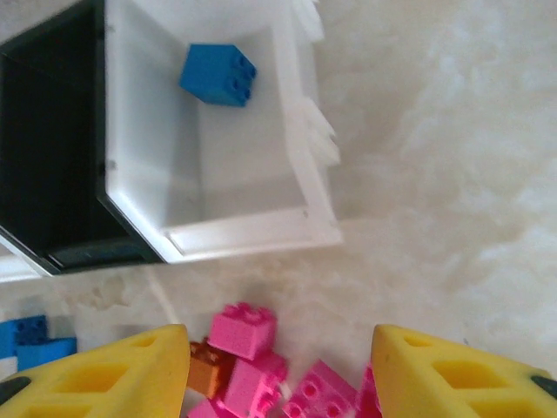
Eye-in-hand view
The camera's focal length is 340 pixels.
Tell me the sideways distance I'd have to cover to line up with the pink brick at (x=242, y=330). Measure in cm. Left by 2.2 cm.
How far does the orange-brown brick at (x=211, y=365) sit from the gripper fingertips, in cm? About 13.7 cm.
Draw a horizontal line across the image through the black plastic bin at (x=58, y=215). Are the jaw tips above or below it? Below.
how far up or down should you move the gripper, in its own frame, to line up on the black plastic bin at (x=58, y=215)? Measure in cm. Down by 5.1 cm.
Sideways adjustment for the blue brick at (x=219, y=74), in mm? Left by 39 mm.
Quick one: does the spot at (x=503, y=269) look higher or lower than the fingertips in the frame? Higher.
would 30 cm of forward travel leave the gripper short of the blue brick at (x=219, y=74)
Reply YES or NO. NO.
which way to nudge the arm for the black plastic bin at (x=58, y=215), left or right Left.
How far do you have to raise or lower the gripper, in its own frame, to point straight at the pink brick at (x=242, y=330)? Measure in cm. Down by 7.9 cm.
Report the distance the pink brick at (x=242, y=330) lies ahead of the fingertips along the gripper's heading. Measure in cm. About 8.4 cm.
